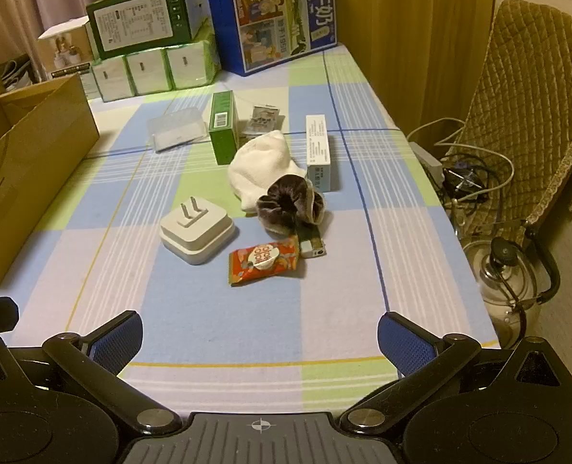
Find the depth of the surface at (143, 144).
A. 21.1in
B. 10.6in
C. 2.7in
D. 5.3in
A
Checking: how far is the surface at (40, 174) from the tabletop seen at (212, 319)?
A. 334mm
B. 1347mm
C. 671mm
A
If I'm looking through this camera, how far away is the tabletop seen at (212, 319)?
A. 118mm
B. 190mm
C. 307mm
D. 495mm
C
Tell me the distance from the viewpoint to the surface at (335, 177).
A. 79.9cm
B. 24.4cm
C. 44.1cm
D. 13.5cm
C
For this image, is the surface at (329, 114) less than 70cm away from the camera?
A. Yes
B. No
A
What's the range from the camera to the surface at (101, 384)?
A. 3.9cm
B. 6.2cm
B
